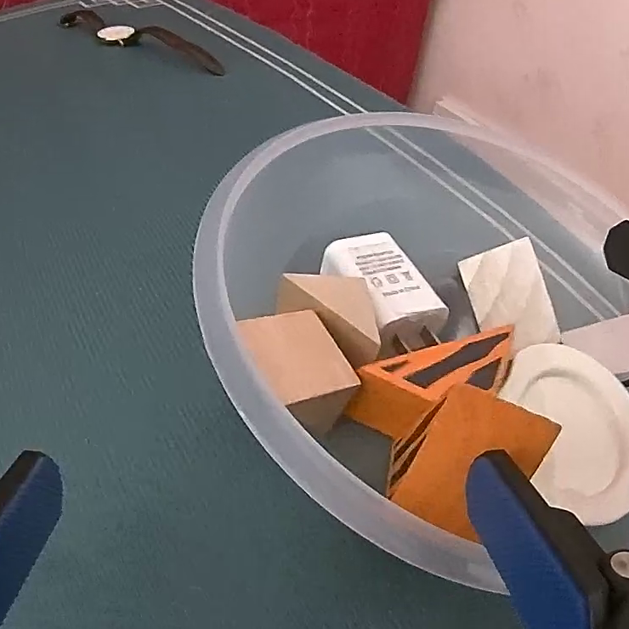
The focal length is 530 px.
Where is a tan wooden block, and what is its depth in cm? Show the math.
Location: (342, 302)
Edges: (289, 274), (379, 337)
Size in pixels = sqrt((379 - 289)^2 + (337 - 274)^2) = 110 px
True size ≈ 3.4 cm
Distance from the camera = focal length * true size / size in pixels = 530 * 3.4 / 110 = 16.4 cm
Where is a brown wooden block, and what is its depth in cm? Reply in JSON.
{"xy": [399, 390], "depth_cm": 14.6}
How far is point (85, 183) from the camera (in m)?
0.24
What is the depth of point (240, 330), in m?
0.14
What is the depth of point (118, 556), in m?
0.13
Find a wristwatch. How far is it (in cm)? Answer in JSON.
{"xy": [110, 33], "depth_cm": 35.6}
